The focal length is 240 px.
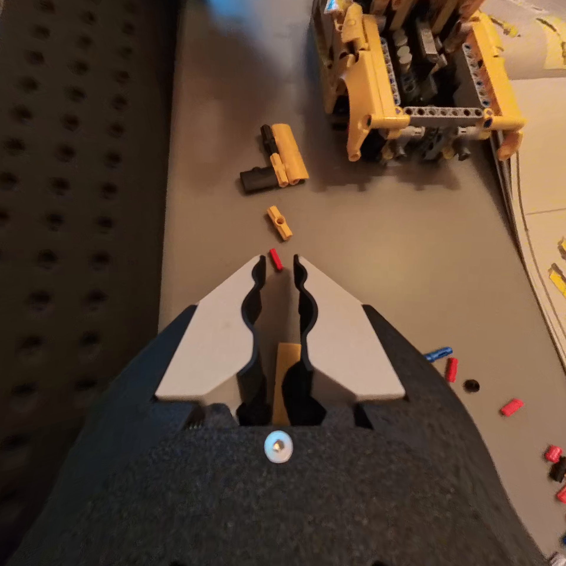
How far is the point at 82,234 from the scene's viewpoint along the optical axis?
5.12 inches

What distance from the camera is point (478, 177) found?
7.78 inches

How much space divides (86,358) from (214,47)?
0.820ft

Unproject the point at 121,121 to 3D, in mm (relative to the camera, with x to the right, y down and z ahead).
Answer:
(-102, -102, 150)

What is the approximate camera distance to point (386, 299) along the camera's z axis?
166 mm

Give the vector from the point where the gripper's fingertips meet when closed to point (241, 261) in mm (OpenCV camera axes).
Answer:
(-27, 1, 8)

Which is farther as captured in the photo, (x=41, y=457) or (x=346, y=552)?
(x=41, y=457)

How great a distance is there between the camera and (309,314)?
3.92 inches

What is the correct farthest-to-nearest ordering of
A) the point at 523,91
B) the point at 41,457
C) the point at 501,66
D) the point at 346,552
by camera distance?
the point at 523,91 > the point at 501,66 > the point at 41,457 > the point at 346,552

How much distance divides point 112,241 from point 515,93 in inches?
12.43

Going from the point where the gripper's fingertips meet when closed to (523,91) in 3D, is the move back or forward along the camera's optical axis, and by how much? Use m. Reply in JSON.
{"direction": "forward", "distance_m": 0.039}

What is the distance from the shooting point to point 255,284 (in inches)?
4.19

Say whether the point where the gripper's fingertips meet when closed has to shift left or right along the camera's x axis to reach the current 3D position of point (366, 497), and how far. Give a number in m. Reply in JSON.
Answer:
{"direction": "right", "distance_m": 0.016}

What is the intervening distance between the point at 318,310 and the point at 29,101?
8.08 inches

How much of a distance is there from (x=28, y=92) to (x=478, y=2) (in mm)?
287

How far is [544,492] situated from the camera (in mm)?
148

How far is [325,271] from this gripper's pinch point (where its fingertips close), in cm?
3.4

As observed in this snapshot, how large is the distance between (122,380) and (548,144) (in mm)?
312

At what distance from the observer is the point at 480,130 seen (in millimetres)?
157

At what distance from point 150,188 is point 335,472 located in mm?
171

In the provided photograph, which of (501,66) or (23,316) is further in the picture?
(501,66)

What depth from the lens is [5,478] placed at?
0.334 feet

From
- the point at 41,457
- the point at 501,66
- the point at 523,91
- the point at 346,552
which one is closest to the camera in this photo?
the point at 346,552

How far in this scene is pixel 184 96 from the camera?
7.22 inches

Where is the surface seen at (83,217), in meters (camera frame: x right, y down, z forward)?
(-0.111, -0.036, 0.132)

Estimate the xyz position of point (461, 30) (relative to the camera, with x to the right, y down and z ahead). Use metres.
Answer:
(0.125, -0.177, 0.166)

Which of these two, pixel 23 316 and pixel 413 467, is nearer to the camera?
pixel 413 467
